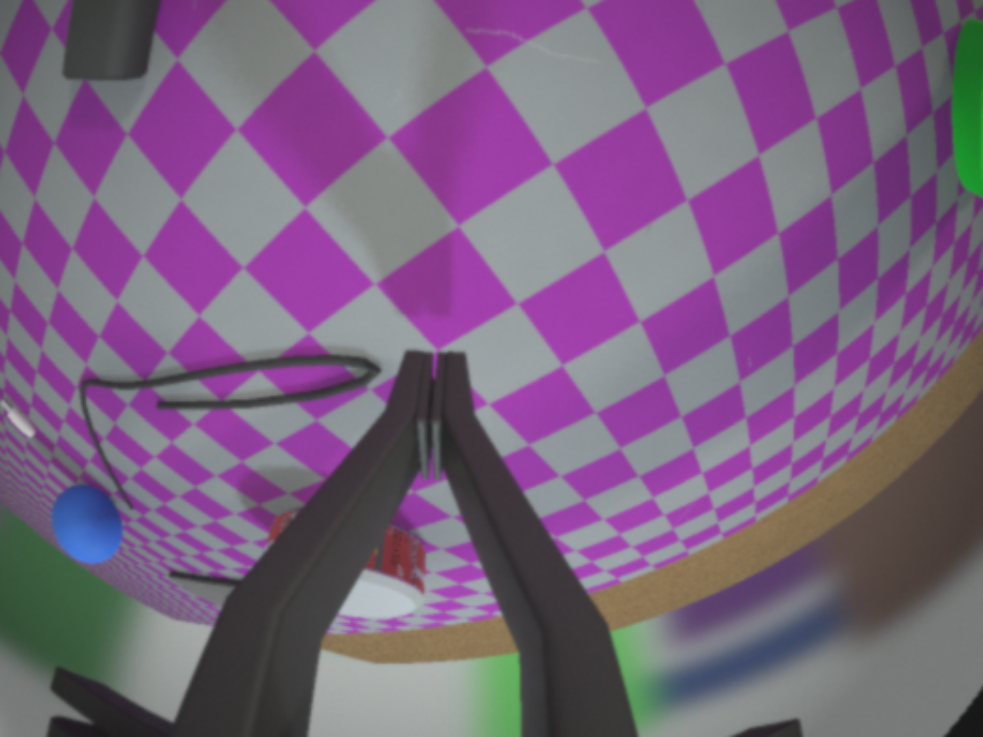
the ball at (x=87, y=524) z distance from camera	0.160m.
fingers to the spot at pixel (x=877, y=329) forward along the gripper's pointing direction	0.024m.
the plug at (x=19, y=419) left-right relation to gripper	Left.
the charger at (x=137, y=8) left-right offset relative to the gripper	0.069m to the left.
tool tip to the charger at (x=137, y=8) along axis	0.007m.
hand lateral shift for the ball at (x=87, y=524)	0.236m to the left.
